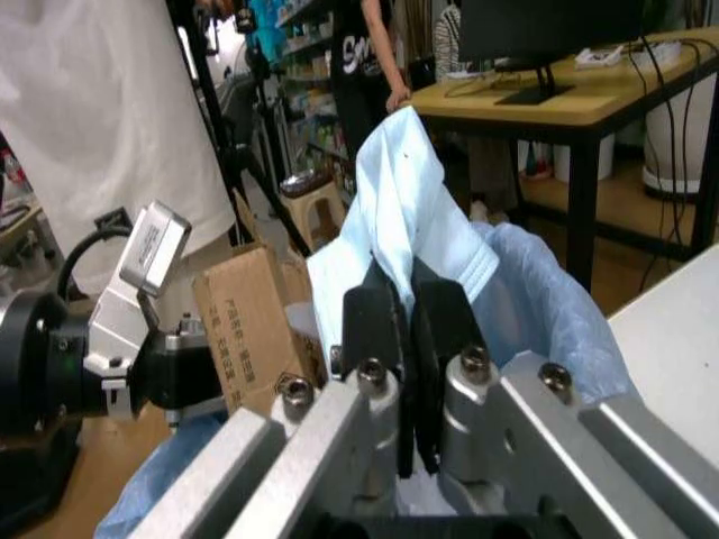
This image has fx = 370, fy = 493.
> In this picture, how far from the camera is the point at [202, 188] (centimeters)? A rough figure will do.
58 cm or so.
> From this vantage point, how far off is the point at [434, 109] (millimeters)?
Close to 1428 mm.
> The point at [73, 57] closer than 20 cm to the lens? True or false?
False
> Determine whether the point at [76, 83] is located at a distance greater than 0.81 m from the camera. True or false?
False
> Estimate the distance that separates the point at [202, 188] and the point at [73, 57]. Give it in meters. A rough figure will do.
I get 0.20 m.
